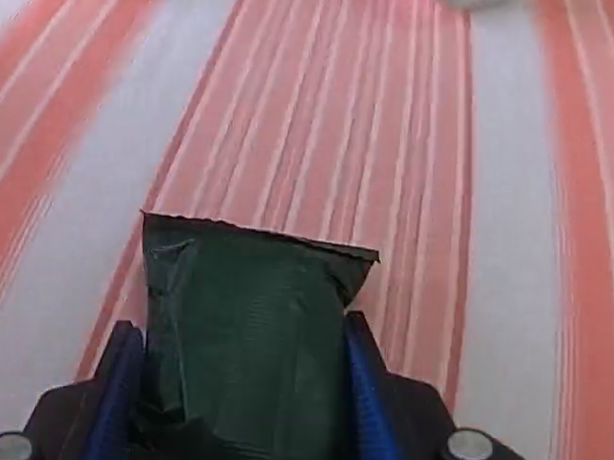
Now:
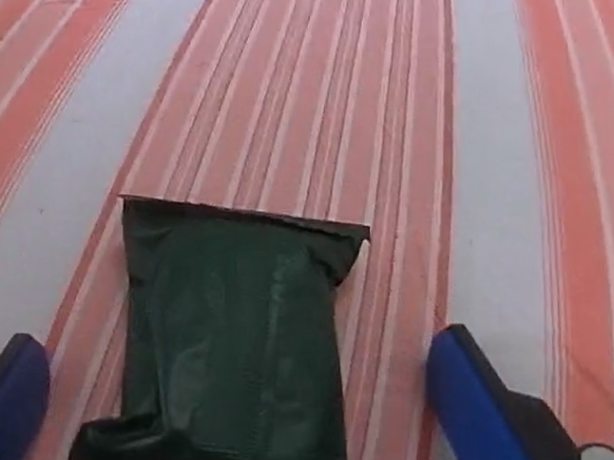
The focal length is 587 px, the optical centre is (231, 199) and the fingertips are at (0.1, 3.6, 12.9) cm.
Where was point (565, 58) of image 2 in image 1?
[588, 127]
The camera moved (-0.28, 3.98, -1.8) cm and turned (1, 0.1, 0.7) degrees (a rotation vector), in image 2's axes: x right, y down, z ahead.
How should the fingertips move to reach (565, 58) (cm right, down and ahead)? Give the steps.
Match in image 1: (588, 127)
Lens distortion: too large to triangulate
Depth ≈ 17.6 cm
Right of the camera ≈ 11.6 cm
Down from the camera ≈ -4.9 cm
Offset = (right, down, depth) − fingertips = (11.6, -4.9, 17.6) − (0.1, 3.6, 12.9) = (11.5, -8.5, 4.7) cm
Would closing now pinch that exact spot? no
